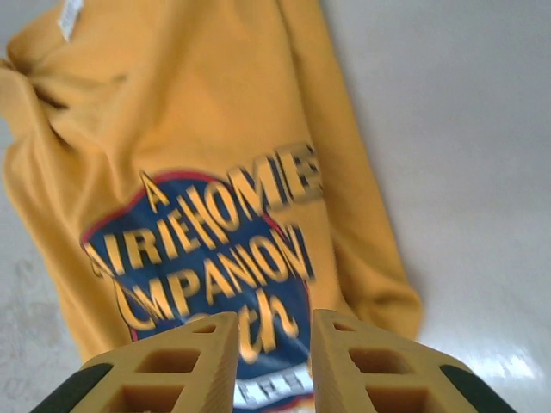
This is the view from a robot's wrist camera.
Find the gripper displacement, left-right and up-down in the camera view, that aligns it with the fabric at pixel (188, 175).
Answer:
left by 47 mm / up by 5 mm
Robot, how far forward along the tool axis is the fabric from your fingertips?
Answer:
98 mm
